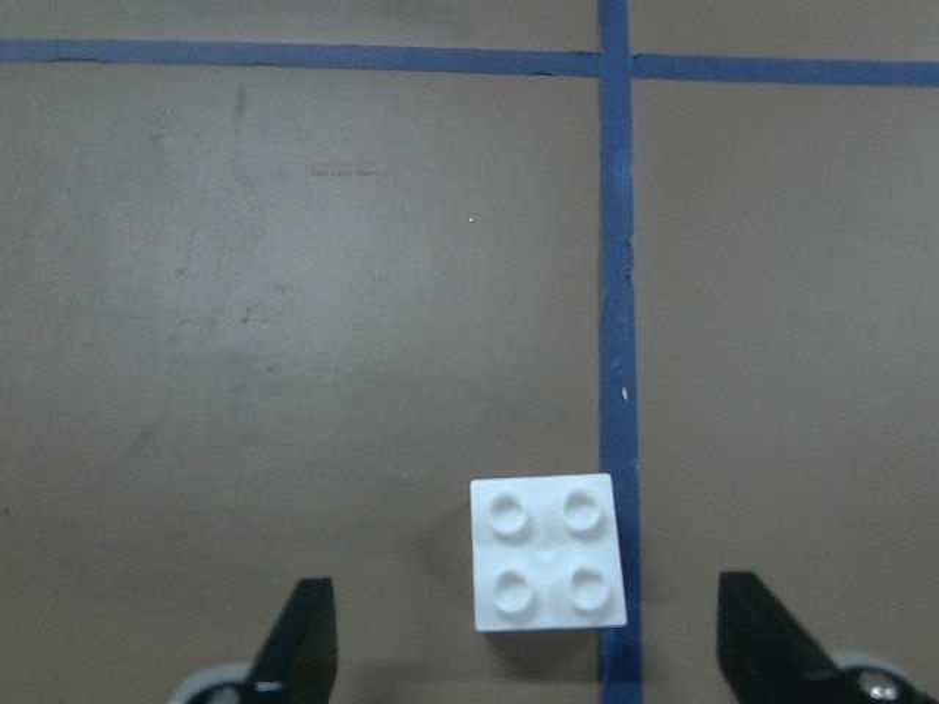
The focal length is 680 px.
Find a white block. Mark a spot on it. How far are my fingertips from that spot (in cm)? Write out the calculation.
Where the fingertips would meet: pixel (522, 597), depth ≈ 16.0 cm
White block: pixel (546, 543), depth ≈ 14.7 cm
Ahead = object depth - fingertip depth = 14.7 - 16.0 = -1.3 cm
Right of the fingertips ≈ 0.4 cm
Down from the fingertips ≈ -1.6 cm
Total distance = √(ahead² + right² + down²) = √((-1.3)² + 0.4² + (-1.6)²) = 2.1 cm
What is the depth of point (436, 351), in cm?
18.7
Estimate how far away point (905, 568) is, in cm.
16.2
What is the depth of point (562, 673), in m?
0.156
